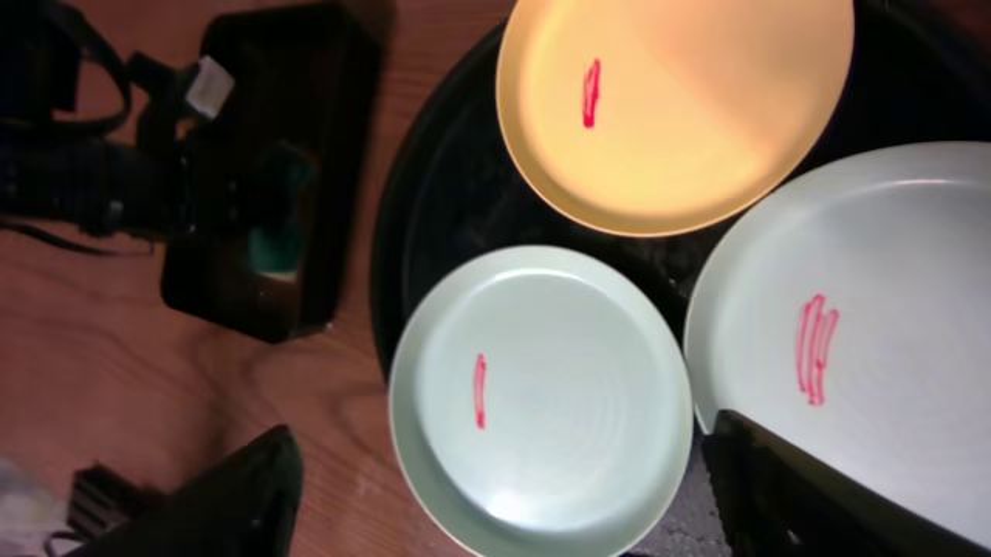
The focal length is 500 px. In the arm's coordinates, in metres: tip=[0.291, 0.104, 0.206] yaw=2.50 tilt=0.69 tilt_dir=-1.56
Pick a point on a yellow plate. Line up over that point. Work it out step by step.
Yellow plate: pixel (669, 95)
Where the gripper would land: (661, 373)
Error right in the picture ≈ 0.010 m
Error up in the picture ≈ 0.156 m
Picture right, in the arm's axes = (cos(yaw), sin(yaw)) = (cos(2.50), sin(2.50)) = (-0.801, 0.598)
Picture up, in the arm's axes = (-sin(yaw), cos(yaw)) = (-0.598, -0.801)
Move = error right × picture right + error up × picture up = 0.010 × (-0.801, 0.598) + 0.156 × (-0.598, -0.801) = (-0.101, -0.119) m
Goal = tip + move = (0.291, 0.104) + (-0.101, -0.119) = (0.190, -0.015) m
Distance to move = √((-0.101)² + (-0.119)²) = 0.156 m
Lined up already (within 0.02 m)? 0.156 ≥ 0.02, so no
